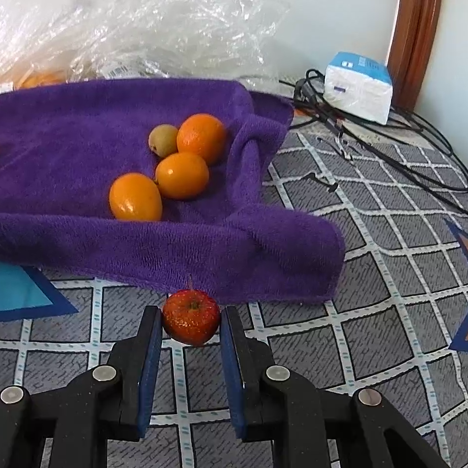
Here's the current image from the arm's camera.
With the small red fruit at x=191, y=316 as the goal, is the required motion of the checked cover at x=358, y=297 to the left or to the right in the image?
Left
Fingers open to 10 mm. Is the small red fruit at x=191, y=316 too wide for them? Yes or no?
Yes
